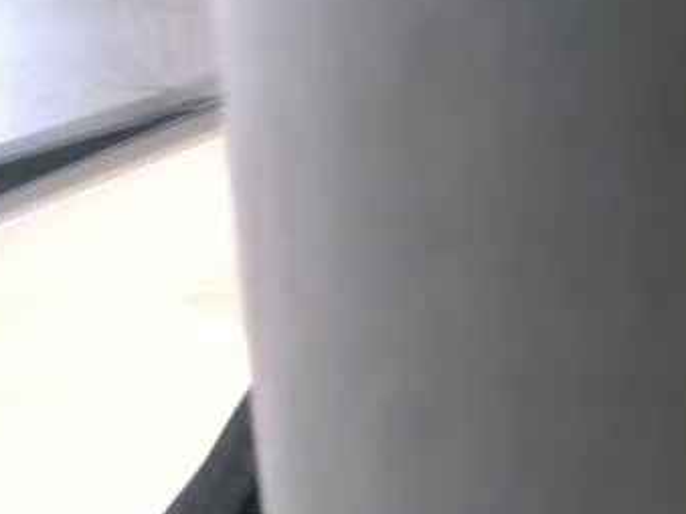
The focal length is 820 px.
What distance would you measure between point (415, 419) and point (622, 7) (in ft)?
0.086

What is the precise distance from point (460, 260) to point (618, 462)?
17 mm

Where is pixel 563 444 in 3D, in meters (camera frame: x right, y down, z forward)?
(0.013, 0.011, 0.049)

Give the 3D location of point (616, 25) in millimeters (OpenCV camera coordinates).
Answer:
(14, -12, 41)

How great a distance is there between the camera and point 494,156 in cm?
4.3

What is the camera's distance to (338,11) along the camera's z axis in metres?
0.043

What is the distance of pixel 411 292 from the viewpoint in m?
0.047

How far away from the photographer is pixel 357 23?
42mm

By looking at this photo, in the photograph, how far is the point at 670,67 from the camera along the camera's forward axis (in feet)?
0.136

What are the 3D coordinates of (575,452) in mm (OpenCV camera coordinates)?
(14, 12, 49)

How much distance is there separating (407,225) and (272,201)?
0.011 meters

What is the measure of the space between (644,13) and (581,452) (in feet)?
0.085

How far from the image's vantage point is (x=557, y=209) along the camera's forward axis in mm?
45

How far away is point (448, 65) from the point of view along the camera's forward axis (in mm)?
41

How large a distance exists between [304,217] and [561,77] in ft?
0.056

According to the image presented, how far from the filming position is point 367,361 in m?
0.050

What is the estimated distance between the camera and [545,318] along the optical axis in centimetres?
4.7
